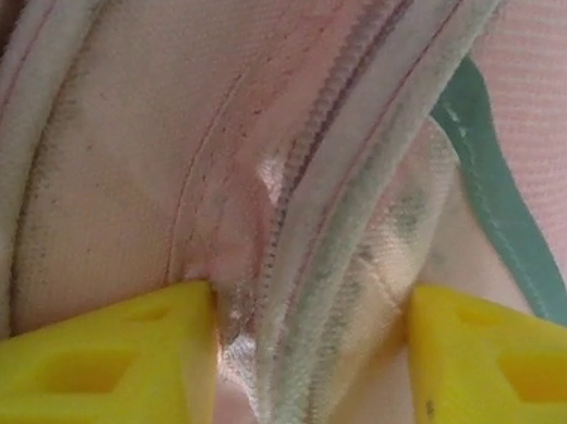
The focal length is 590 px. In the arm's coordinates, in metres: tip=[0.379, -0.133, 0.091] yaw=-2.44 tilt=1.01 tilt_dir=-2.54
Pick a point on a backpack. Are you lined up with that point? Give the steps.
Backpack: at (317, 45)
Going straight down, the gripper lands at: (312, 314)
Error right in the picture ≈ 0.008 m
Error up in the picture ≈ 0.043 m
Picture right, in the arm's axes = (cos(yaw), sin(yaw)) = (cos(-2.44), sin(-2.44)) = (-0.764, -0.645)
Picture up, in the arm's axes = (-sin(yaw), cos(yaw)) = (0.645, -0.764)
Move = error right × picture right + error up × picture up = 0.008 × (-0.764, -0.645) + 0.043 × (0.645, -0.764) = (0.022, -0.038) m
Goal = tip + move = (0.379, -0.133) + (0.022, -0.038) = (0.401, -0.171) m
Distance to move = √(0.022² + (-0.038)²) = 0.044 m
Lined up (within 0.02 m)? 0.044 ≥ 0.02, so no
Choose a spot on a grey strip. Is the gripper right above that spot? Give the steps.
Grey strip: at (516, 232)
Going straight down, the gripper lands at: (312, 314)
Error right in the picture ≈ 0.028 m
Error up in the picture ≈ 0.008 m
Picture right, in the arm's axes = (cos(yaw), sin(yaw)) = (cos(-2.44), sin(-2.44)) = (-0.764, -0.645)
Picture up, in the arm's axes = (-sin(yaw), cos(yaw)) = (0.645, -0.764)
Move = error right × picture right + error up × picture up = 0.028 × (-0.764, -0.645) + 0.008 × (0.645, -0.764) = (-0.016, -0.024) m
Goal = tip + move = (0.379, -0.133) + (-0.016, -0.024) = (0.363, -0.157) m
Distance to move = √((-0.016)² + (-0.024)²) = 0.029 m
Lined up (within 0.02 m)? 0.029 ≥ 0.02, so no
